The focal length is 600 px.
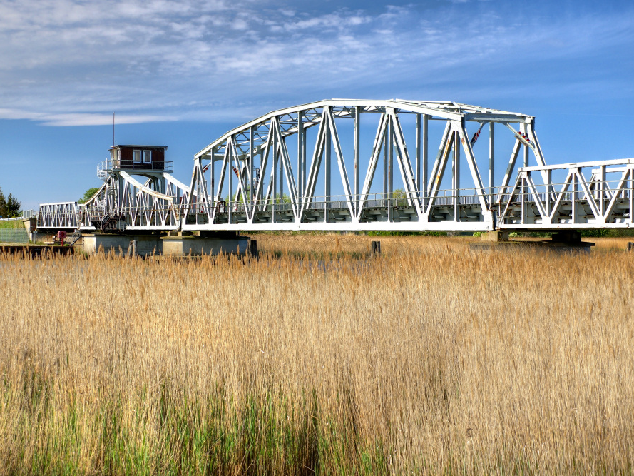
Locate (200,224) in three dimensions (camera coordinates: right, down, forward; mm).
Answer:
(-8172, -953, 41851)

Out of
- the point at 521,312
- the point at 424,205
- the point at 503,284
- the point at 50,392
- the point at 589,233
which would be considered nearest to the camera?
the point at 50,392

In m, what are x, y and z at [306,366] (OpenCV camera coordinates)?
(-0.10, 1.16, 5.38)

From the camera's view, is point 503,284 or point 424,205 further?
point 424,205

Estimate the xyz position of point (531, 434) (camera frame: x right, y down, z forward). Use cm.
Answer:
(141, 129, 396)

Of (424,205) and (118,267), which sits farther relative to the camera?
(424,205)

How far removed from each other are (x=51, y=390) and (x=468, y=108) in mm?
23566

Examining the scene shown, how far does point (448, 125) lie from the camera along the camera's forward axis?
23.0 m

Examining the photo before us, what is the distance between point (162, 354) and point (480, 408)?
2999 millimetres

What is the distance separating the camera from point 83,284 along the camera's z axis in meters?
10.2

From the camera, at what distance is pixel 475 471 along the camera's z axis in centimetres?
380

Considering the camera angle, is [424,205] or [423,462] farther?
[424,205]

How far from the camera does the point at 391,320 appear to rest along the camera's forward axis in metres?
7.22

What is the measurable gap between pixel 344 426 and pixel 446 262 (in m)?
9.48

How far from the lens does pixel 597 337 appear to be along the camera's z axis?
6303 millimetres

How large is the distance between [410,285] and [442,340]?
13.2 ft

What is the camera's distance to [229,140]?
134ft

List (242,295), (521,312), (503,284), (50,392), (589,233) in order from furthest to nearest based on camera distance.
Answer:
(589,233) → (503,284) → (242,295) → (521,312) → (50,392)

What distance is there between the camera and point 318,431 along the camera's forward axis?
4551 millimetres

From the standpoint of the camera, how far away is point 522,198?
20.7 metres

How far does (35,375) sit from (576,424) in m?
4.75

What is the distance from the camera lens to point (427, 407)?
461 centimetres

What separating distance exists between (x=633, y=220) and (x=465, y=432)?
16663 mm
